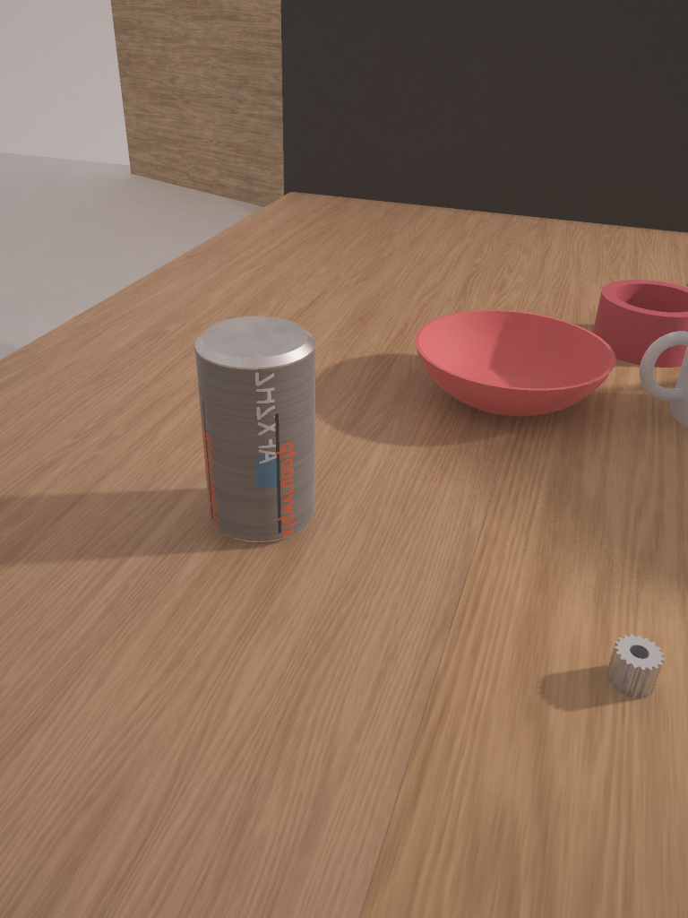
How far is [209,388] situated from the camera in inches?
16.11

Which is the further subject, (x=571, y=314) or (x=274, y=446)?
(x=571, y=314)

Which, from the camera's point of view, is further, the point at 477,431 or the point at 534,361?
the point at 534,361

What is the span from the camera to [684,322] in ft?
2.182

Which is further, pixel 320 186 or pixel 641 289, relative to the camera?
pixel 320 186

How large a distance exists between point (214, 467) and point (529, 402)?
0.804 feet

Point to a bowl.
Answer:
(513,360)

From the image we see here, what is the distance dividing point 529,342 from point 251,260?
0.398 meters

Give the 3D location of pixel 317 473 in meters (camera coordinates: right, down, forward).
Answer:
(-0.018, 0.010, 0.525)

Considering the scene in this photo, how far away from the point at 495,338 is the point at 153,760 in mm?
473

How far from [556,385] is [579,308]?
0.691 feet

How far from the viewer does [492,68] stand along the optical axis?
1051mm

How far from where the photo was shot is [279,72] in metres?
4.044

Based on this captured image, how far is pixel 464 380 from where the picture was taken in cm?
55.7

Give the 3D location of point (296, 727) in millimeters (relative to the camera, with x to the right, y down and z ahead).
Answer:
(-21, 122, 346)

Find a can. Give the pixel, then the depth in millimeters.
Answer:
[258,426], 411 millimeters

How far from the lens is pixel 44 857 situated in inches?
11.50

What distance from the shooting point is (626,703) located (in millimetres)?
362

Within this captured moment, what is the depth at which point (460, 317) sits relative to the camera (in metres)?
0.667
